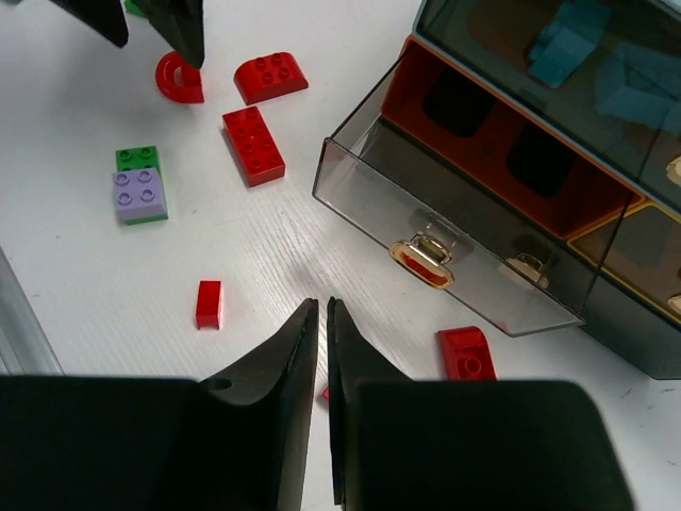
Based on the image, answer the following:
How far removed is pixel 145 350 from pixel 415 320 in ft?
0.690

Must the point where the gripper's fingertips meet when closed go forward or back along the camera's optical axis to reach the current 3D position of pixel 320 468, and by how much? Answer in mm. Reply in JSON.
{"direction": "back", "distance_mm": 89}

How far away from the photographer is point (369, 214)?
0.808 ft

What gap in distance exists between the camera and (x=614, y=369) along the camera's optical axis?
1.197ft

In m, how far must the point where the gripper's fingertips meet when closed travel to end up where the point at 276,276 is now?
0.194

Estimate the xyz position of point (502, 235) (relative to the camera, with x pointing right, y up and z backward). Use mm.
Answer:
(126, 20, -322)

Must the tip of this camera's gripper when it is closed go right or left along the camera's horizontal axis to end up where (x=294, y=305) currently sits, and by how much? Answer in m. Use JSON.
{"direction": "left", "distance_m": 0.031}

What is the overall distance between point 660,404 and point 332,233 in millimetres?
325

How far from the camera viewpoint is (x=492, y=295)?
0.238 meters

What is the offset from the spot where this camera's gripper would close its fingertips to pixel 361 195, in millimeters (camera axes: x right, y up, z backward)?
(18, 54, -85)

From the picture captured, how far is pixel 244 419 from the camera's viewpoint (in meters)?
0.044

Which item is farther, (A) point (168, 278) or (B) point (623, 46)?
(A) point (168, 278)

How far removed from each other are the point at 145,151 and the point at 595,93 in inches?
12.51

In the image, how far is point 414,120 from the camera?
0.989ft

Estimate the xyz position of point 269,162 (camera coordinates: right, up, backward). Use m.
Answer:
(-0.059, 0.082, -0.345)

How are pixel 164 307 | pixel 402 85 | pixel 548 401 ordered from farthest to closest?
pixel 164 307
pixel 402 85
pixel 548 401

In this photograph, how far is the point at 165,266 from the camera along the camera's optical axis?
1.065 ft

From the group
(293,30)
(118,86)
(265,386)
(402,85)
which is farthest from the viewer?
(293,30)

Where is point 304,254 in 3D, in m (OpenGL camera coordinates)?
(-0.030, 0.006, -0.347)

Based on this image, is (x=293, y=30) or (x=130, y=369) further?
(x=293, y=30)

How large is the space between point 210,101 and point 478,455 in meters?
0.402

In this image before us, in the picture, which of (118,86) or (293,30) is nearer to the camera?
(118,86)

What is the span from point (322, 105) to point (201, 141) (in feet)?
0.386

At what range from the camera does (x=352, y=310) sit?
34.0 cm

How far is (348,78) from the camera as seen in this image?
41.1cm

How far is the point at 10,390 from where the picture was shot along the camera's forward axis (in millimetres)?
33

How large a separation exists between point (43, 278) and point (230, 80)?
231mm
